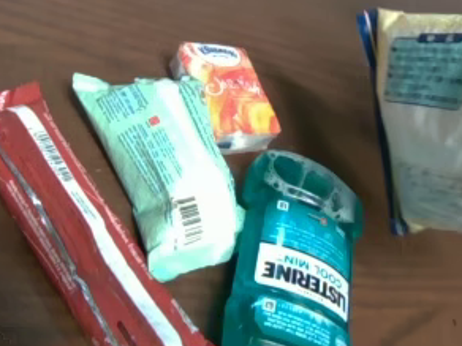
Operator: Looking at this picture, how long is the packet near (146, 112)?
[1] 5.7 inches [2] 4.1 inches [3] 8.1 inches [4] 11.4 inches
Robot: 2
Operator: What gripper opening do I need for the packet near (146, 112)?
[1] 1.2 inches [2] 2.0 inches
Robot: 2
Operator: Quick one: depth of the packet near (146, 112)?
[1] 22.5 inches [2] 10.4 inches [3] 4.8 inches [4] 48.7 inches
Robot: 2
